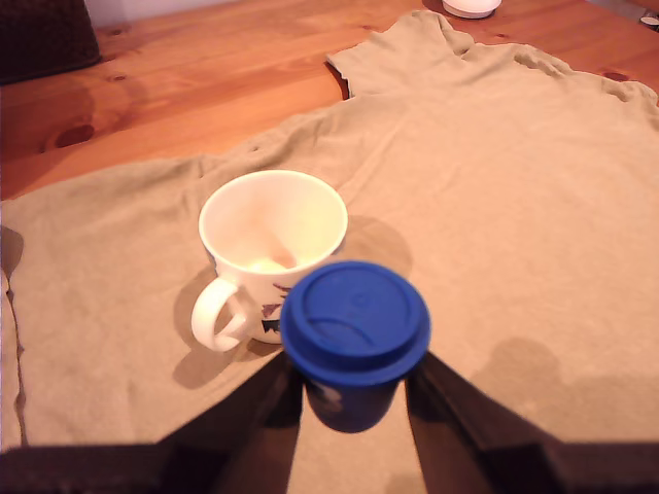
Measured in 3D, the distance from the spot at x=411, y=245 to the spot at x=361, y=84 is 22cm.
Looking at the spot at x=135, y=163 and the spot at x=347, y=51, what sits nearer the lens is the spot at x=135, y=163.
distance from the spot at x=319, y=317 to the spot at x=347, y=51 is roughly 51cm
Measured from the camera, the spot at x=551, y=233 is 36cm away.
The straight-line distance between the spot at x=135, y=163 and the spot at x=551, y=233 is 34cm.
In this image, the depth of the spot at x=361, y=84 is roughly 49cm.
